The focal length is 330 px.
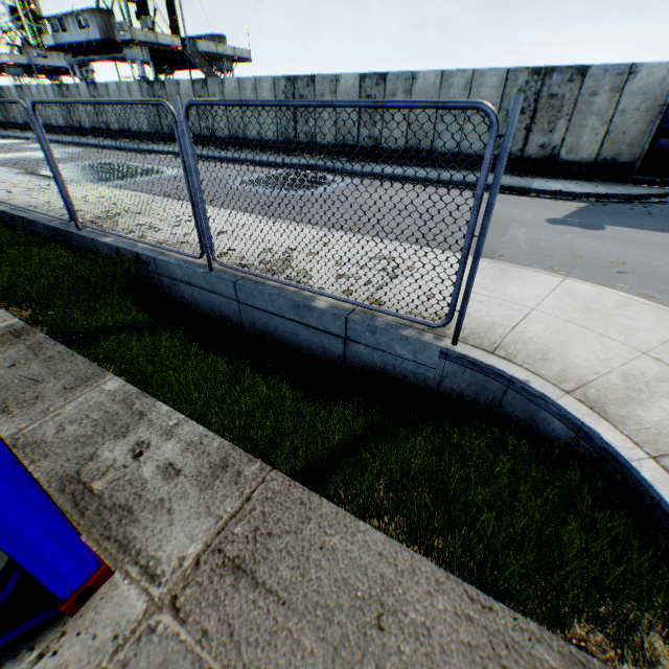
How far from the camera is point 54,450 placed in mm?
2477

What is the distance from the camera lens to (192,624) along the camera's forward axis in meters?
1.65

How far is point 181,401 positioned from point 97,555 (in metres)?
1.96

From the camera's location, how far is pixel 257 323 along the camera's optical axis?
5.08 metres

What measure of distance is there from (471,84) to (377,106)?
13.7m

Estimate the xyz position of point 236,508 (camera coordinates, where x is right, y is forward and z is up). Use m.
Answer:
(-0.62, 2.13, -1.11)

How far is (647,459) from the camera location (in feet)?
8.11

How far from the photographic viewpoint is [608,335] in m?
3.85

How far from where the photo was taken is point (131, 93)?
877 inches

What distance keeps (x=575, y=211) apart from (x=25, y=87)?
41279mm

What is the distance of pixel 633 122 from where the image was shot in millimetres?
11312

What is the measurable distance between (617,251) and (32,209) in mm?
12470

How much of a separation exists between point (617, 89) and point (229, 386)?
15.6 meters

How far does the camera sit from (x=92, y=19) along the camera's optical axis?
2545 cm

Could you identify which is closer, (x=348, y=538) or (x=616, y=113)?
(x=348, y=538)

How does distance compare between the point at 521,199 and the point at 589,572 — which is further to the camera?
the point at 521,199

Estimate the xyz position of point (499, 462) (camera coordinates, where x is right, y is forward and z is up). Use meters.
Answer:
(1.34, 2.72, -1.04)

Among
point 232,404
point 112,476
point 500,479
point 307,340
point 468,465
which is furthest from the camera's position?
point 307,340

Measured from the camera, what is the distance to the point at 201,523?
2055 mm

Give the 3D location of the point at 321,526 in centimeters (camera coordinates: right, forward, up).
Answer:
(-8, 205, -117)

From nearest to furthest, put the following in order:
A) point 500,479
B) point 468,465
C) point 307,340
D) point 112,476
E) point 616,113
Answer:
point 112,476 → point 500,479 → point 468,465 → point 307,340 → point 616,113

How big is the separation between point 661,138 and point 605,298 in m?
11.3

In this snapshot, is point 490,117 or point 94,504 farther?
point 490,117
